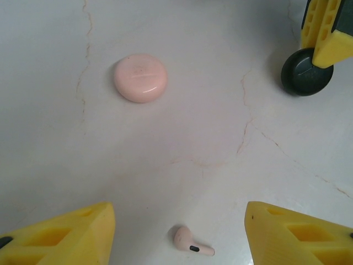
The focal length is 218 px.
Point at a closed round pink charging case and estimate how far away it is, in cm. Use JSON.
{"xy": [139, 78], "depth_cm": 19.2}
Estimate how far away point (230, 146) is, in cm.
20.5
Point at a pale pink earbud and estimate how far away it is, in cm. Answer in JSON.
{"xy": [190, 242], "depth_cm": 16.2}
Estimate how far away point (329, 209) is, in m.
0.20
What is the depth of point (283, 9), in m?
0.30
